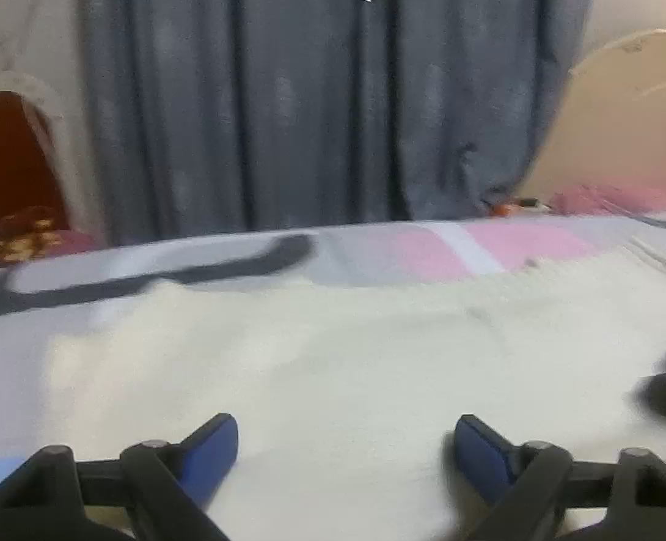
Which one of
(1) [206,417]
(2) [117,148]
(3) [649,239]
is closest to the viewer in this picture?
(1) [206,417]

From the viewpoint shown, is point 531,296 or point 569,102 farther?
point 569,102

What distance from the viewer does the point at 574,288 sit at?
25.3 centimetres

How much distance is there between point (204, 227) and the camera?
1109mm

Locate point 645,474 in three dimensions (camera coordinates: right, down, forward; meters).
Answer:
(0.069, 0.043, 0.075)

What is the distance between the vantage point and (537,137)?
3.645 ft

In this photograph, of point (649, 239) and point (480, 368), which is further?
point (649, 239)

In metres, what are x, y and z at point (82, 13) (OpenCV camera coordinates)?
(-0.638, -0.674, 0.899)

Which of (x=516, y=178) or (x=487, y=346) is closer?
(x=487, y=346)

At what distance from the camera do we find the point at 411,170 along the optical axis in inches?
44.56

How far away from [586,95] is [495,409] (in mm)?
1370

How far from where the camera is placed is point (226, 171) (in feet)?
3.511

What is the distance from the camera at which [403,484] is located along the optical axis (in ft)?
0.473

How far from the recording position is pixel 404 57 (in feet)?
3.341

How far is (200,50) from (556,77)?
89.9 centimetres

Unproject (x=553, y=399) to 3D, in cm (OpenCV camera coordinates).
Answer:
(9.6, 5.5, 17.6)

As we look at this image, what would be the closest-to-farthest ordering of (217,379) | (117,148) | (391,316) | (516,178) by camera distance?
(217,379) → (391,316) → (117,148) → (516,178)

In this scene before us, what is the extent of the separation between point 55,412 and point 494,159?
1.152m

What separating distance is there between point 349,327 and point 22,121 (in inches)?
45.39

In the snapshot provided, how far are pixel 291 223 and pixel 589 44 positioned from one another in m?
1.061

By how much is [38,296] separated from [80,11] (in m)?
1.052

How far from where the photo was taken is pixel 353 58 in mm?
1062

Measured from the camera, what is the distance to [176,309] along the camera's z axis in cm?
23.9
